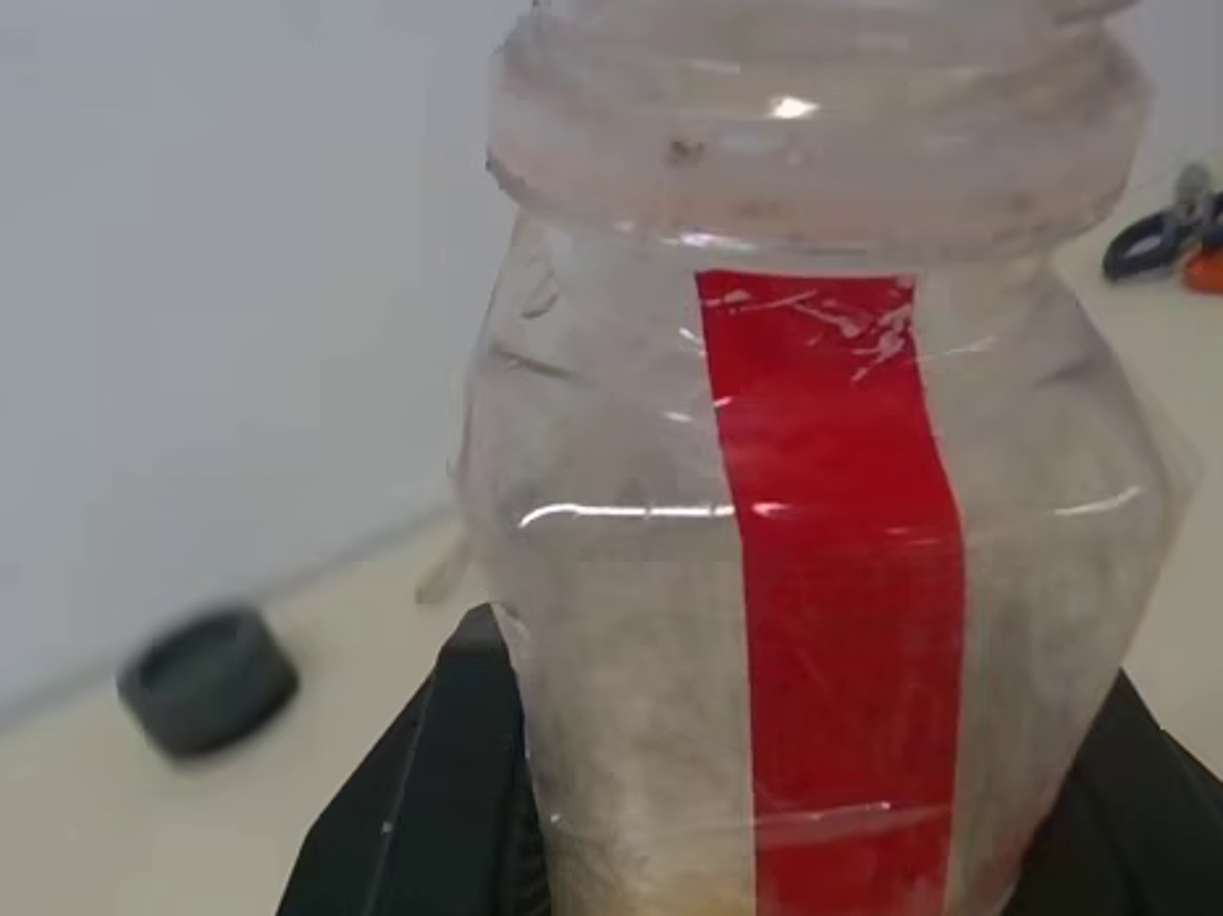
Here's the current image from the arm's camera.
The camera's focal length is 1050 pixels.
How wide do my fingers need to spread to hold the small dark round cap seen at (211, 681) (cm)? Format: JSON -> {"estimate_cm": 6}
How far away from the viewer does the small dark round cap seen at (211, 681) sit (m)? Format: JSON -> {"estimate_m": 0.39}
